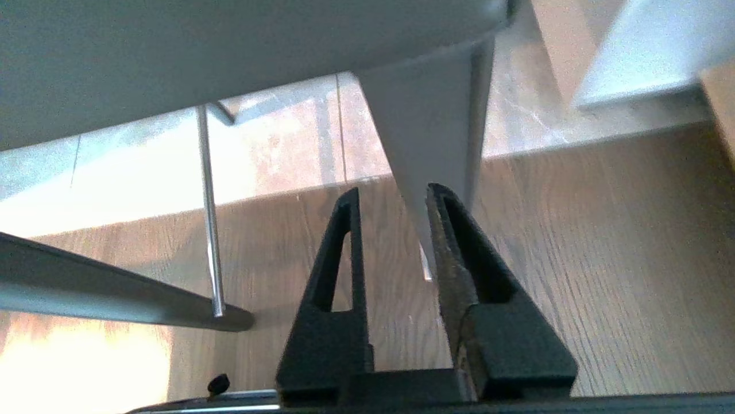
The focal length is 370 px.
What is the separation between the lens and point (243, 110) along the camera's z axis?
775mm

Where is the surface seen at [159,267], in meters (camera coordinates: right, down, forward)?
(-0.396, 0.111, 0.694)

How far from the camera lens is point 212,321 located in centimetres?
51.0

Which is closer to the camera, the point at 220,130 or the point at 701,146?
the point at 701,146

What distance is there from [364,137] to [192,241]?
381 millimetres

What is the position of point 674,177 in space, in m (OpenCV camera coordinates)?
(0.476, -0.047, 0.566)

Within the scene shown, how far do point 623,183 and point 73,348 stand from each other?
999 mm

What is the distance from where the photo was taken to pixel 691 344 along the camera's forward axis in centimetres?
49.5

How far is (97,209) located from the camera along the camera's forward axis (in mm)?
767

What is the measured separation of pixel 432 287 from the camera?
0.588 m

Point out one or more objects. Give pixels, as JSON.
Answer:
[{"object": "thin chrome rod", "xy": [208, 207]}]

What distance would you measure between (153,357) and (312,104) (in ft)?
1.795

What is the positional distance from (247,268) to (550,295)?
502 mm

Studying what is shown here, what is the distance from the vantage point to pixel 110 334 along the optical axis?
0.670 meters

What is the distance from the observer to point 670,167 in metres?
0.573

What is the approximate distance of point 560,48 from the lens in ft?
1.748

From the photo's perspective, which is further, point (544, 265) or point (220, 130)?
point (220, 130)
